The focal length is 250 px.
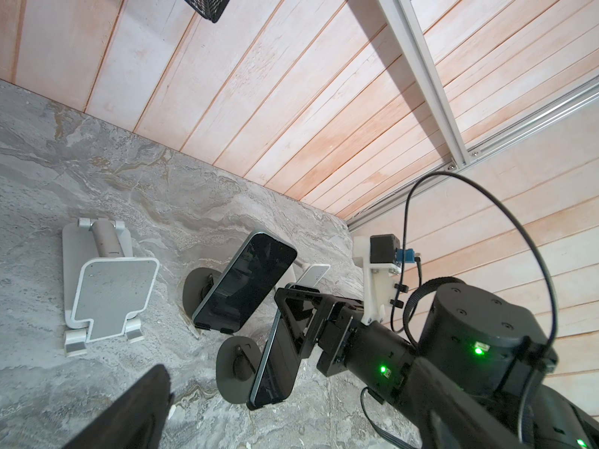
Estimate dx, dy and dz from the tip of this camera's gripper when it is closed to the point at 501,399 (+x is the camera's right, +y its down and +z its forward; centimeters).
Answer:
(15.3, 6.6, 9.5)

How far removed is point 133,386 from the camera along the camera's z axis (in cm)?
7.6

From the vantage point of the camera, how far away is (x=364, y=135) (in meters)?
0.587

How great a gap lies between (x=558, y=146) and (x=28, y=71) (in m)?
1.017

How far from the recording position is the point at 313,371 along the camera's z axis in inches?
18.32

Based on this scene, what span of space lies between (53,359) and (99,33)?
1.119 feet

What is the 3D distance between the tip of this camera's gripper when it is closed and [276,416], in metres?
0.353

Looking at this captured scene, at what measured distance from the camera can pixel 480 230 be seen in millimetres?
706

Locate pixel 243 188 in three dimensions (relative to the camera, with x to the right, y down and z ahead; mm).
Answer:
(-122, -73, 543)

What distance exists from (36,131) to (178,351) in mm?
304

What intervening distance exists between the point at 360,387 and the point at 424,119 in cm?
58.4

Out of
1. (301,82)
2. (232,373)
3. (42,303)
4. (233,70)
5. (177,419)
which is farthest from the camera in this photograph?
(301,82)

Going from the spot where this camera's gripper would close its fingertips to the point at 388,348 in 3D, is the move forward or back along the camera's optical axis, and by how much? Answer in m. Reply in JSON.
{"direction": "forward", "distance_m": 0.148}

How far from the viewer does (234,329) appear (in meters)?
0.340

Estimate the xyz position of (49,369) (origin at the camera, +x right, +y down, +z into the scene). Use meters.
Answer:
(-0.231, 0.125, 0.218)

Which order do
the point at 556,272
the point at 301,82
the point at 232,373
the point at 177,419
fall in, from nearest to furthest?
the point at 177,419
the point at 232,373
the point at 301,82
the point at 556,272

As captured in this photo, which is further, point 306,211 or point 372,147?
point 306,211

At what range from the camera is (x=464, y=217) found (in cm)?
73.3

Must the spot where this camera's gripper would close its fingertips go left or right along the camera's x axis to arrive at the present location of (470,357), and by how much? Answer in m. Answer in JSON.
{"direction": "right", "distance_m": 0.123}

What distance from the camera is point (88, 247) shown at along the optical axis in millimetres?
277

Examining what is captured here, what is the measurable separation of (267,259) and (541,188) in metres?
0.728

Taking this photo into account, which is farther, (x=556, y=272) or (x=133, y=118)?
(x=556, y=272)

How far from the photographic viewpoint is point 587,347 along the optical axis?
557mm

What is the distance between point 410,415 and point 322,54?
450 mm

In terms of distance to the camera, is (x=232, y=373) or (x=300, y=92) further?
(x=300, y=92)

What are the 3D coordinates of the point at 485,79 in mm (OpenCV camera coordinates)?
(380, -277, 541)

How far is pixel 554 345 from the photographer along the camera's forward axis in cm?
58.6
